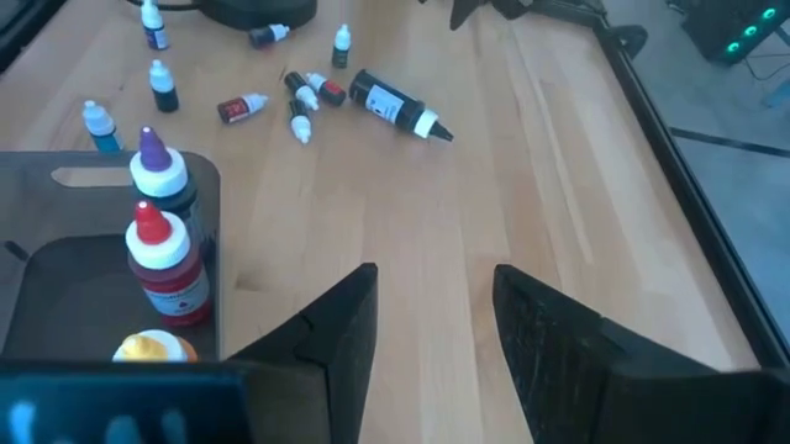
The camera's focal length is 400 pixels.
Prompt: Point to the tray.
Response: 74,234

